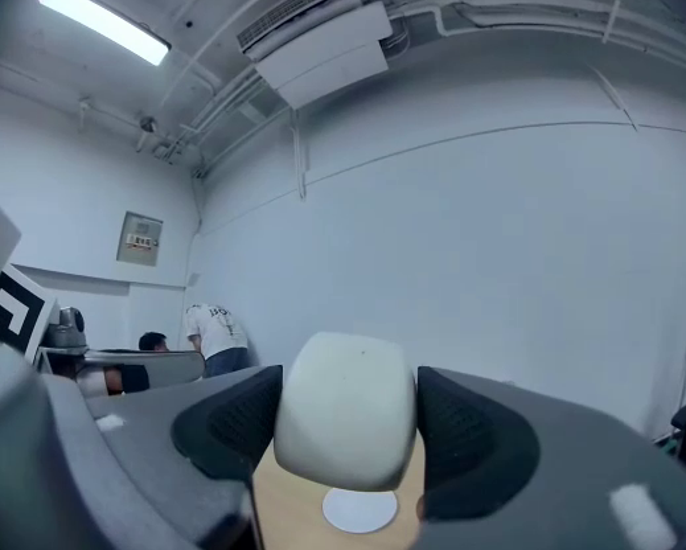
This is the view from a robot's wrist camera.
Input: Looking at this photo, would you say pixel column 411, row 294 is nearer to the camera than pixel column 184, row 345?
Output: yes
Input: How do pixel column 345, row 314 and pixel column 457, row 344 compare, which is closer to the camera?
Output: pixel column 457, row 344
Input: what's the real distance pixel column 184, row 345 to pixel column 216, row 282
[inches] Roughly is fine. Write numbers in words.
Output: thirty-four inches
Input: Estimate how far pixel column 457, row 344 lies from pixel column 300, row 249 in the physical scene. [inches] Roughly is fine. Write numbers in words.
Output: forty-two inches
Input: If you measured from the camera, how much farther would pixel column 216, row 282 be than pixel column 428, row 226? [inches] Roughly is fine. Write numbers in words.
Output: thirty-three inches
